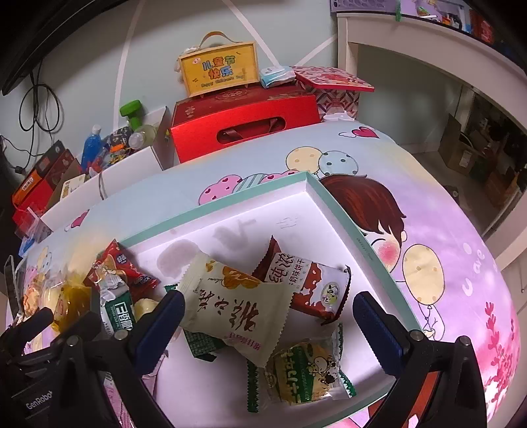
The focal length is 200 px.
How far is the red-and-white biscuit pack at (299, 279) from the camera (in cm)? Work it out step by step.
Actual size ~ 7.5 cm
Edge pixels: (259, 263), (346, 299)
Size in pixels = sqrt((346 - 259)**2 + (299 - 263)**2) = 94 px
Distance = focal length * actual size / size in pixels = 200 * 7.5 / 94 = 16.0 cm
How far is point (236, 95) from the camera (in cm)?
41.3
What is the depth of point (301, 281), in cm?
15.3
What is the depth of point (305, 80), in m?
0.39
